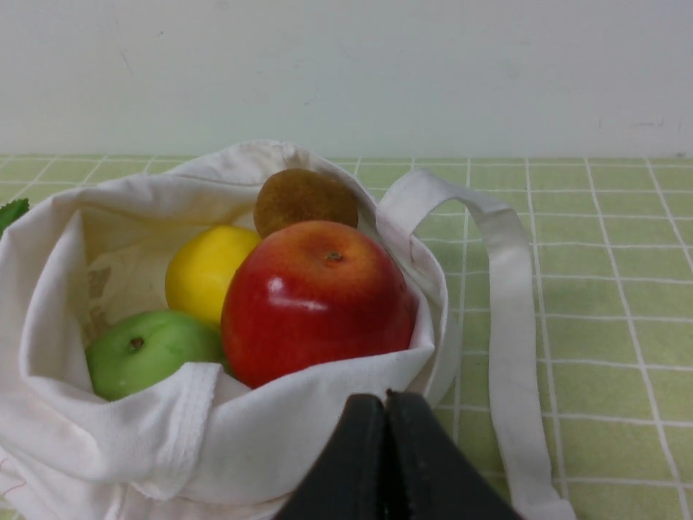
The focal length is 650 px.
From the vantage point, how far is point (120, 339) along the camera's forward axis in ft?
0.91

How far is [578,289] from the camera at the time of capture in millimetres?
403

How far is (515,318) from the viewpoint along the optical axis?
0.37 m

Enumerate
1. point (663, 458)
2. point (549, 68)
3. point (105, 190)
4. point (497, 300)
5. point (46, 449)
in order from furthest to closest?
point (549, 68)
point (497, 300)
point (105, 190)
point (46, 449)
point (663, 458)

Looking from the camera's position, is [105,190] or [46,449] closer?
[46,449]

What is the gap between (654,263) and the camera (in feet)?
1.40

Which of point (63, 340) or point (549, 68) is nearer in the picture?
point (63, 340)

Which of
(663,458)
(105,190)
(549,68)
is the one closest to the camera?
(663,458)

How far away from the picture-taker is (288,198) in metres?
0.33

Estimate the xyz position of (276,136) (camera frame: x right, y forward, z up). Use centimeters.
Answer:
(-6.3, 59.1, 11.1)

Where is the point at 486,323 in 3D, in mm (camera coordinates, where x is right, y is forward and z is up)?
(82, 384, -37)

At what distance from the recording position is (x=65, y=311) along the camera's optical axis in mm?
261

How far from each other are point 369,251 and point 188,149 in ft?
1.24

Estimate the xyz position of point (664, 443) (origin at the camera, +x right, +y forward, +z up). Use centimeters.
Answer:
(4.8, 9.9, -2.8)

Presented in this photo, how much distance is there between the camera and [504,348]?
355 millimetres

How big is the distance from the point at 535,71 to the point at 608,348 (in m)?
0.25

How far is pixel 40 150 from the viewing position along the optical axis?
628 millimetres

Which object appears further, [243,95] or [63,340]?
[243,95]

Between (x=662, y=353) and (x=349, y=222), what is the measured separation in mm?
186

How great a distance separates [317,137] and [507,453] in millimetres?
361

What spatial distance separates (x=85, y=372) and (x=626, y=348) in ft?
0.90

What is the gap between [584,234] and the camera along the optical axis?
455 millimetres

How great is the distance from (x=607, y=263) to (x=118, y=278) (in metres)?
0.30
